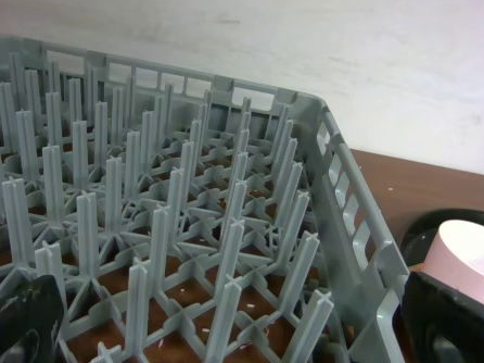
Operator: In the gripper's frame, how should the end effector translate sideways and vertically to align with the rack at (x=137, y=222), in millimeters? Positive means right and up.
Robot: -95, -126
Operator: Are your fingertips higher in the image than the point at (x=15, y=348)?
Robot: yes
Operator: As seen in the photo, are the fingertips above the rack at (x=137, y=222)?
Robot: no
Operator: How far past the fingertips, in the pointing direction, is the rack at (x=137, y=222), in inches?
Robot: 8
